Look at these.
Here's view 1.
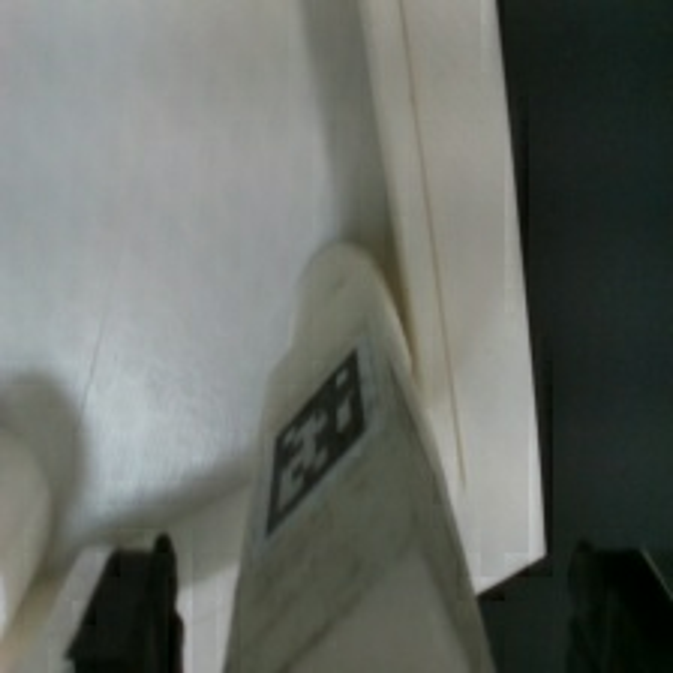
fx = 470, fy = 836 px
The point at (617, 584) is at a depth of 3 in.
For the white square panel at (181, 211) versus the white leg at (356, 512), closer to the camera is the white leg.
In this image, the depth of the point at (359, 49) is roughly 5 in.
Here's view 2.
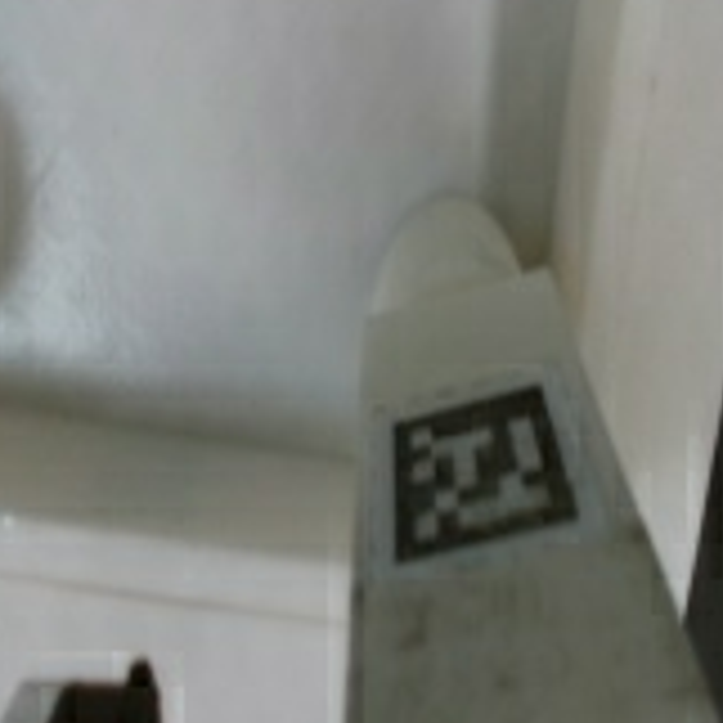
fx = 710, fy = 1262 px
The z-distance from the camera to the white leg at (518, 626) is 3 in.
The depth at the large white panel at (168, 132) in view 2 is 6 in.
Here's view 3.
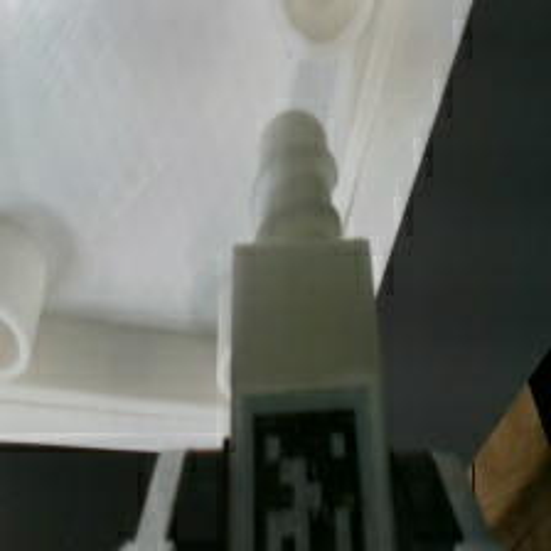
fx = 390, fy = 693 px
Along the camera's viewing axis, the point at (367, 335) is 3 in out.
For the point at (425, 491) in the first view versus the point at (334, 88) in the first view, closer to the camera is the point at (425, 491) in the first view.
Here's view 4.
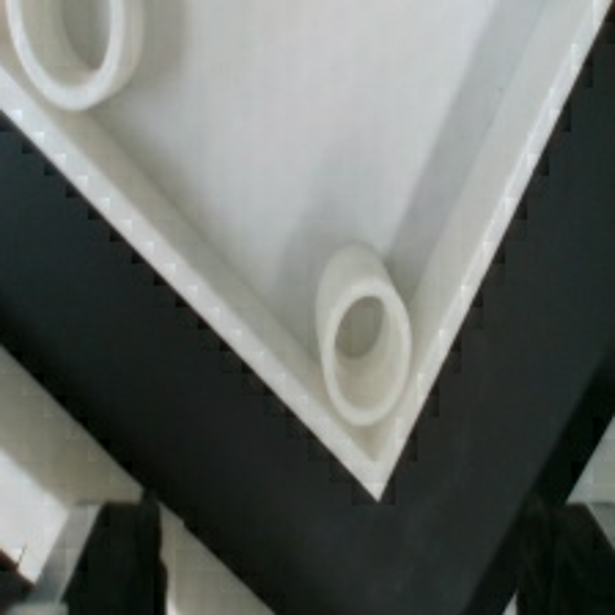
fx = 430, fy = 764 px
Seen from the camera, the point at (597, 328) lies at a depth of 8 in.
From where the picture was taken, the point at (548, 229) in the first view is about 6 in away.
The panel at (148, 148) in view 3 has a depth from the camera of 6 in.
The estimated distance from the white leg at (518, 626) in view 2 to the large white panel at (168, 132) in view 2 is 4 in.
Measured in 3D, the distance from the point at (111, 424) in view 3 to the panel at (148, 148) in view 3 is 3 in.
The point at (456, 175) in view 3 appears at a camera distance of 7 in.
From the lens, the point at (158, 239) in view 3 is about 7 in away.
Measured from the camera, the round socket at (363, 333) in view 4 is 7 in away.
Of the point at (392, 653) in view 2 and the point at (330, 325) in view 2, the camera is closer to the point at (392, 653) in view 2.
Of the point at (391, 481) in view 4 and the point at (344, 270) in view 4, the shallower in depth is the point at (344, 270) in view 4.
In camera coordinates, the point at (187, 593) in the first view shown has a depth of 5 in.
